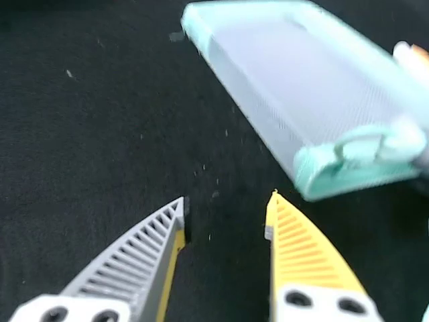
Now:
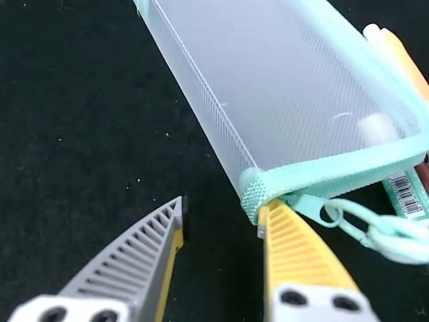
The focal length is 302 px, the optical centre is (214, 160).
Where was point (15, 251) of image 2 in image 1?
[99, 208]
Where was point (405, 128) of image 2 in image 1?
out of view
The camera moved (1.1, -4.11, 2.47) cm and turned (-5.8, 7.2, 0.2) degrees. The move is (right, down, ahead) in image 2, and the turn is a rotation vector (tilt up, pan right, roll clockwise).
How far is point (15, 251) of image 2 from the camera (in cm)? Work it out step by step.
Match in image 1: (99, 208)
Lens distortion: small
With the camera's turn undone = (99, 208) rotated by (5.8, -7.2, -0.2) degrees = (55, 179)
Disparity in y = 179 - 251 = -72 px
Pixels from centre = 179 - 160 = 19 px
Depth = (focal length * move down - pixels from centre * move ahead) / disparity = (302 * (-4.11) - 19 * 2.47) / (-72) = (-1241.22 - 46.93) / (-72) = -1288.15 / (-72) = 17.9 cm
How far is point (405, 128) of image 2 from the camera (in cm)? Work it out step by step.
Match in image 1: out of view, so can't triangulate
Estimated depth ≈ 19.5 cm
